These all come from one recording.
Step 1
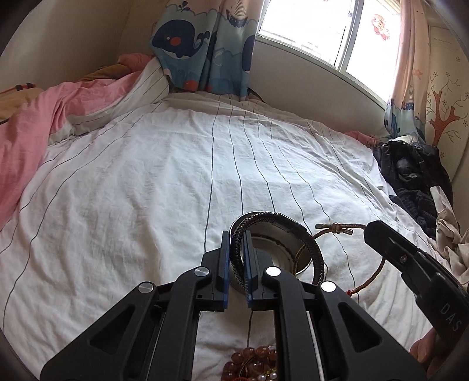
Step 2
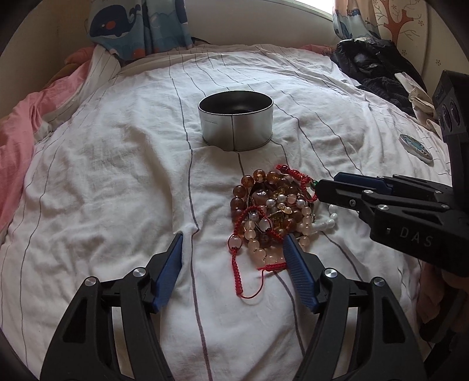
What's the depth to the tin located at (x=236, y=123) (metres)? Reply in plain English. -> I'd say 0.190 meters.
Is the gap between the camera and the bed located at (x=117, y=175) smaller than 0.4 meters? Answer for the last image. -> Yes.
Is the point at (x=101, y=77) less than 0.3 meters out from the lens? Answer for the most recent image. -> No.
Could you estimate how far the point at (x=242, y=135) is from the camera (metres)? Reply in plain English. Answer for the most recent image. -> Depth: 0.201 meters.
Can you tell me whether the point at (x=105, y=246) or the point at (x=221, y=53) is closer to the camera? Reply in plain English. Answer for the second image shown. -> The point at (x=105, y=246) is the nearer one.
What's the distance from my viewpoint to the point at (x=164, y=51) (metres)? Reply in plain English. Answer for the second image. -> Approximately 0.654 meters.
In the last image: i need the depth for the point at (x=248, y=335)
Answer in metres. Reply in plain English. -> The camera is 0.072 meters from the point at (x=248, y=335).
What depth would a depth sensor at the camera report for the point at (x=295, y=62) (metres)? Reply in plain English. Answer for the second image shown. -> The point at (x=295, y=62) sits about 0.597 meters away.
